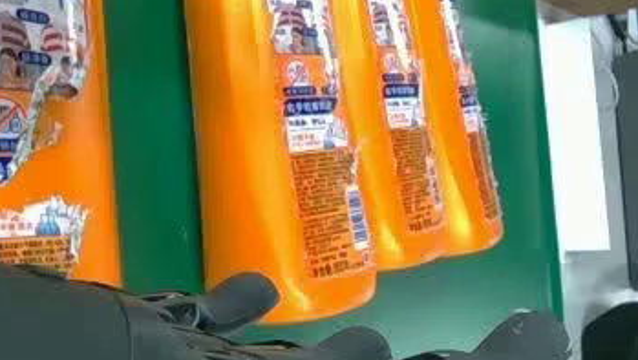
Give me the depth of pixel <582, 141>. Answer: ~86.4 cm
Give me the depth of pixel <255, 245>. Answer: ~36.8 cm
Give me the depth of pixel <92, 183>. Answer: ~27.2 cm
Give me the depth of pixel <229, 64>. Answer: ~37.2 cm
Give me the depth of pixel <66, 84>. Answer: ~26.5 cm
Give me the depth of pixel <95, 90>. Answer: ~28.1 cm
